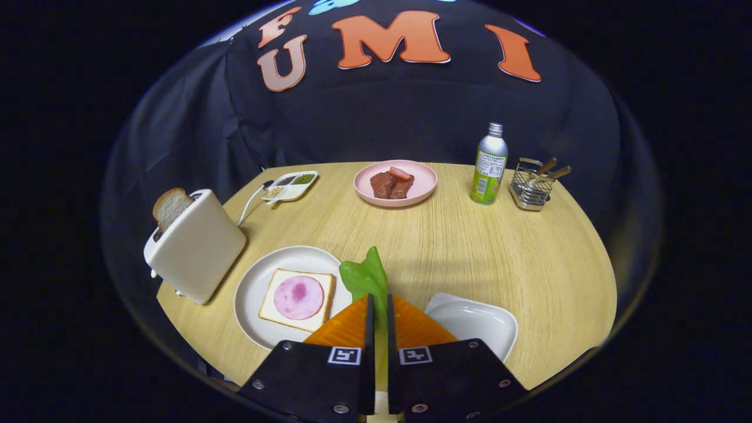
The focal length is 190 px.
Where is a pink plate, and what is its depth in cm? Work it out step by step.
Pixel: (416, 166)
Endpoints: (353, 183), (436, 183)
Apparent size = 436 - 353 = 83 px
Physical size ≈ 20.1 cm
Depth = focal length · physical size / apparent size = 190 · 20.1 / 83 = 46.0 cm
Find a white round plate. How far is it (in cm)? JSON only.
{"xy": [301, 257], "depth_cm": 29.9}
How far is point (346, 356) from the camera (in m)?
0.06
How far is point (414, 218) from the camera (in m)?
0.37
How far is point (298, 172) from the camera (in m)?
0.64
